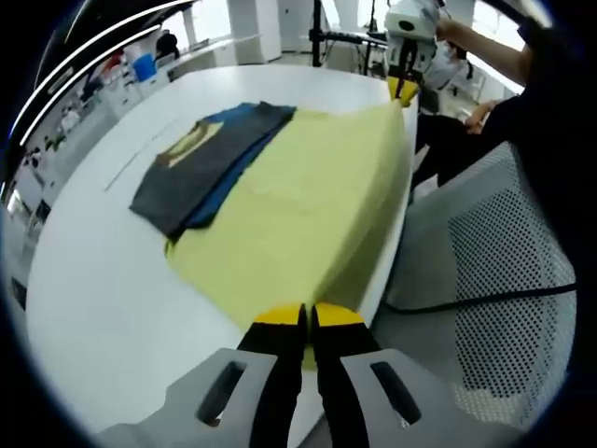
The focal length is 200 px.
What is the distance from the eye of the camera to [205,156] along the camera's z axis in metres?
0.29

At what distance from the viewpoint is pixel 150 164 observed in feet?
1.00

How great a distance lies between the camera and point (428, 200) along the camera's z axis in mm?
223

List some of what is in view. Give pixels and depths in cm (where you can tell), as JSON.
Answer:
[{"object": "pale yellow fabric garment", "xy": [298, 215], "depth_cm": 20.8}, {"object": "round white table", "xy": [93, 308]}, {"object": "black cable", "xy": [485, 299]}, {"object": "blue cloth", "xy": [229, 182], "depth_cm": 25.7}, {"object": "dark grey shirt", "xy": [201, 168], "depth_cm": 27.2}]

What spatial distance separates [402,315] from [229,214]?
0.741 feet

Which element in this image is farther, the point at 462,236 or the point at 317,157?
the point at 317,157

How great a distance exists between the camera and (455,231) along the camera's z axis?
16.2 cm

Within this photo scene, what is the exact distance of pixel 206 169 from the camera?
0.27 m

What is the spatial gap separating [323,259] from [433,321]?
12.0 cm

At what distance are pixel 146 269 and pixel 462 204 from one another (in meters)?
0.39

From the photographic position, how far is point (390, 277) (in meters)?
0.21

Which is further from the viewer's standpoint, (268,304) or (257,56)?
(257,56)

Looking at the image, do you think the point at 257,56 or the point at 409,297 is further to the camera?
the point at 257,56

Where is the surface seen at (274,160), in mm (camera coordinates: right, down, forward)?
(-46, -87, 274)

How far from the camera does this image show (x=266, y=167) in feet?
0.88

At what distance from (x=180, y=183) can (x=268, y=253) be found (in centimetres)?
19.4

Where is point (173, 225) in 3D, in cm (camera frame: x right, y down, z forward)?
(-17.9, 0.6, 22.3)

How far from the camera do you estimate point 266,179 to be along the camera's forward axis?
0.824ft
